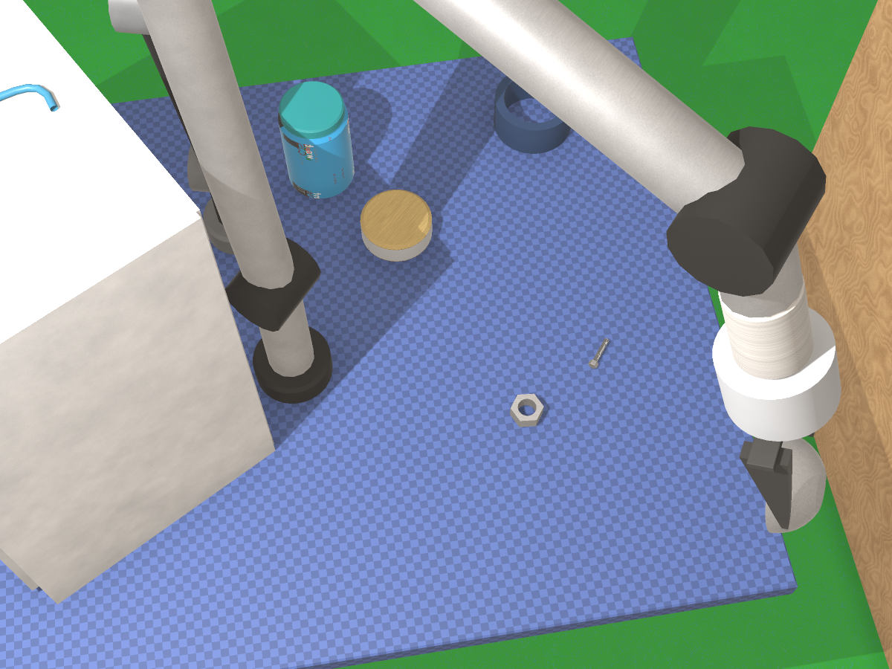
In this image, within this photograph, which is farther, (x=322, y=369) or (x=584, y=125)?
(x=322, y=369)

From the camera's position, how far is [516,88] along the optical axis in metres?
1.575

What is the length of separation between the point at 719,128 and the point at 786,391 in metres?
1.755

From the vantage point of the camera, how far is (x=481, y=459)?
4.496 feet

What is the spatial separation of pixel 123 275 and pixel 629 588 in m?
0.642

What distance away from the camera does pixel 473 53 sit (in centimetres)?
256.3

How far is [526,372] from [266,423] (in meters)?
0.305

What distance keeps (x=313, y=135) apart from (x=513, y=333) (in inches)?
12.66

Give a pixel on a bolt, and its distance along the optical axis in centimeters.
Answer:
(598, 354), 142.2 centimeters

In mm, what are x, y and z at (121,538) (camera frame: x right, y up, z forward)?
(-333, -210, 1281)

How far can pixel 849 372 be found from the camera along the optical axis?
77.43 inches

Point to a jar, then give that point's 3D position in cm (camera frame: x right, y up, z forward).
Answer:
[316, 139], at (-14.8, 22.3, 142.5)

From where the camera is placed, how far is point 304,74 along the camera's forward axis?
253.8 centimetres

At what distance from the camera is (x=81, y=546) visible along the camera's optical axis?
1.235m

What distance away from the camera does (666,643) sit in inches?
78.62

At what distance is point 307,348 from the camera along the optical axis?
1.349 m

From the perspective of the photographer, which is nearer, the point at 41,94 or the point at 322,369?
the point at 41,94

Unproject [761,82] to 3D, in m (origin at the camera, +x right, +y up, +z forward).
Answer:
(0.639, 0.511, 2.527)

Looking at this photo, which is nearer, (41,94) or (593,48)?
(593,48)
